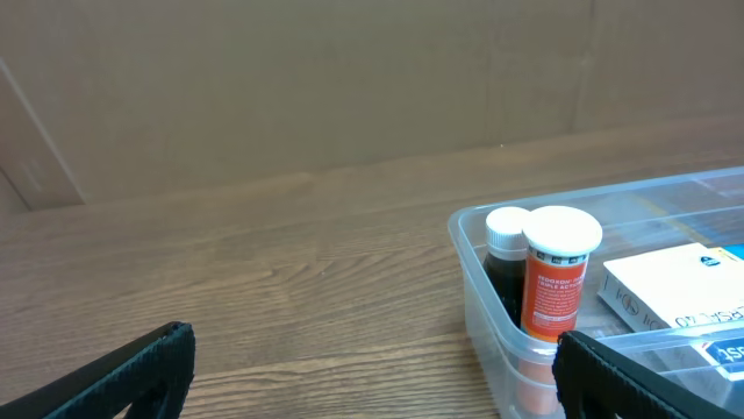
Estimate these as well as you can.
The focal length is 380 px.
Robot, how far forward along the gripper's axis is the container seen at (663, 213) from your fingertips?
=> That'd be 18.3 centimeters.
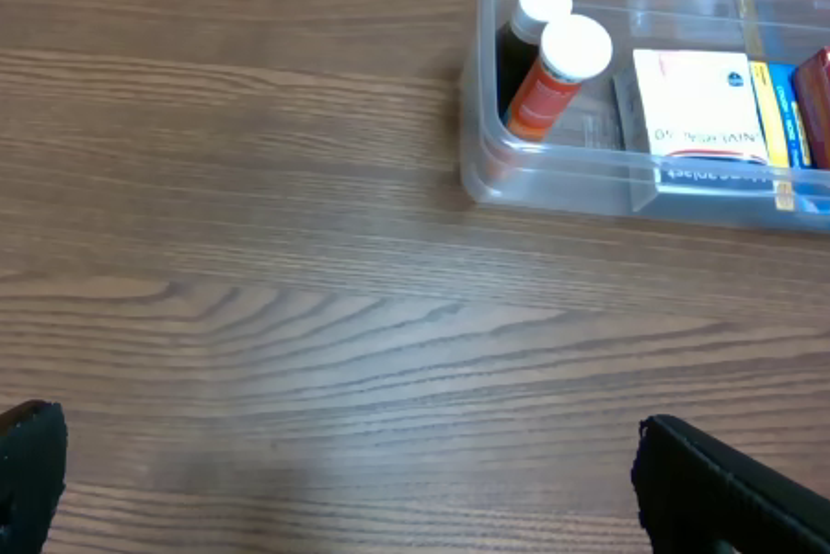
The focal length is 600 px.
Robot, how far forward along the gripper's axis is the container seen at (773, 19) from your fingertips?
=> That'd be 33.1 centimeters.
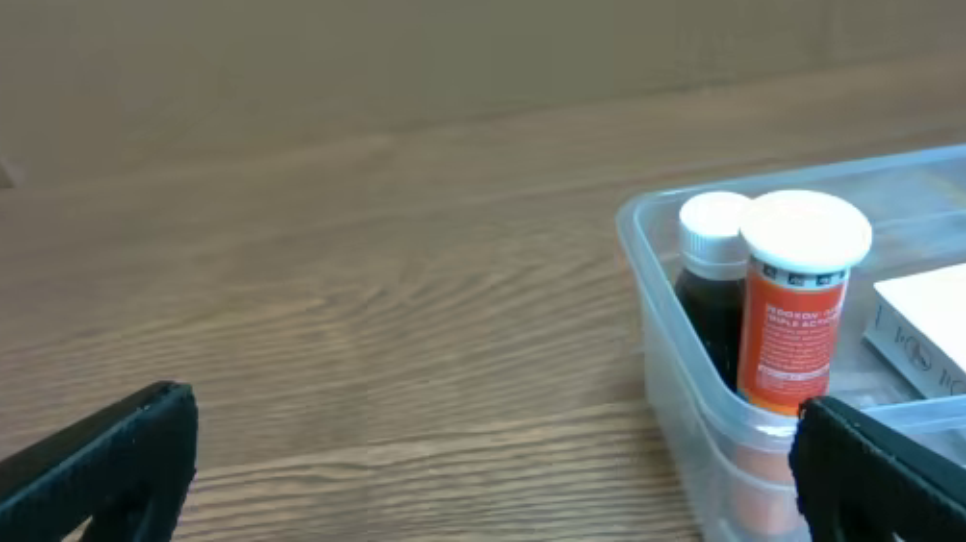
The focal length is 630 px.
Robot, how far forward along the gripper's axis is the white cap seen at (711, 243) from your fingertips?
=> That'd be 11.8 centimeters.
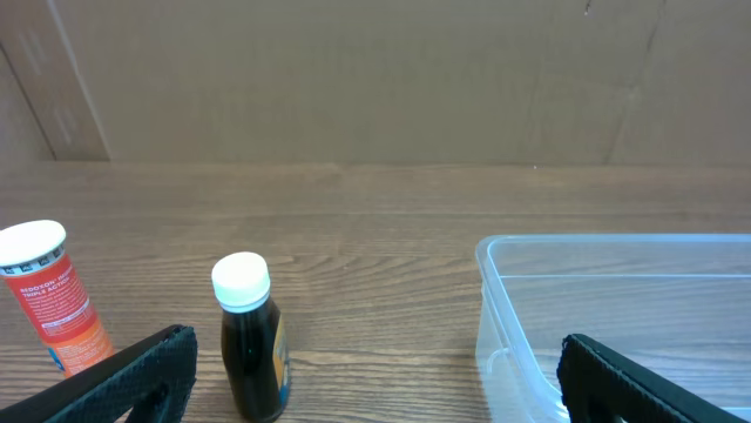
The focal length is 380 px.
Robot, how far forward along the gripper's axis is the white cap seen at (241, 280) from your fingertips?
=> That'd be 9.4 centimeters.
